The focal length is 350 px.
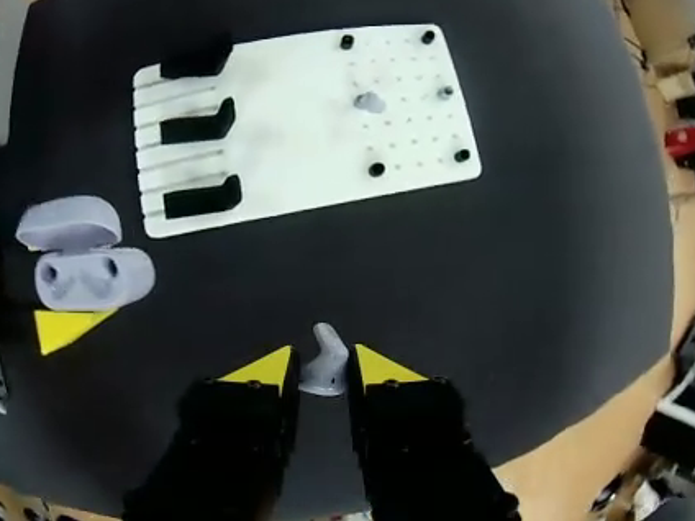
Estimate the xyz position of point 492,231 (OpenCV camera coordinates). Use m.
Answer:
(0.135, -0.024, 0.303)

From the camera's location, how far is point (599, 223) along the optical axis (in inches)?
12.80

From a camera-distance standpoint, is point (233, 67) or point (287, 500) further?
point (287, 500)

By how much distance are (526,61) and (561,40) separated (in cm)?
8.7

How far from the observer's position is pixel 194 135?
237mm

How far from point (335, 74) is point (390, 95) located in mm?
52

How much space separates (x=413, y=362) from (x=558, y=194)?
0.227m

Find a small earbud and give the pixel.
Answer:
[320, 371]

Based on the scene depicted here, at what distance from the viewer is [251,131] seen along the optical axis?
0.856ft

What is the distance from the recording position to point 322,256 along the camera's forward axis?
11.12 inches

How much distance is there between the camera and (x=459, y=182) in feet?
0.966

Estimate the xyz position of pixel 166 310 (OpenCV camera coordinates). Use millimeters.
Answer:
(-154, 46, 267)

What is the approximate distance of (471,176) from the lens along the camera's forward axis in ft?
0.950

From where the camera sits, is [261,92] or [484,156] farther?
[484,156]

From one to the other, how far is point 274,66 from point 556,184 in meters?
0.302

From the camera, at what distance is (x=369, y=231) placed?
0.286 meters

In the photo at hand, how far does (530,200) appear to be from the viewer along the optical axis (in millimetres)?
307
